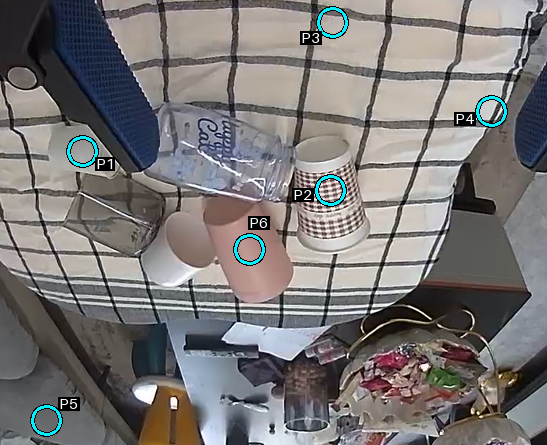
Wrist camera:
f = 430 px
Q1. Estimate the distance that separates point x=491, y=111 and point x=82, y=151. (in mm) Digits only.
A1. 371

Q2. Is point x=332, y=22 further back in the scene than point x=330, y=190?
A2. No

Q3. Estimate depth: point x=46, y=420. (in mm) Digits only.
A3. 1278

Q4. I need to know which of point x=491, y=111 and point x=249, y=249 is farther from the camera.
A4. point x=249, y=249

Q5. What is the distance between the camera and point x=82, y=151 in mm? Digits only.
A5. 360

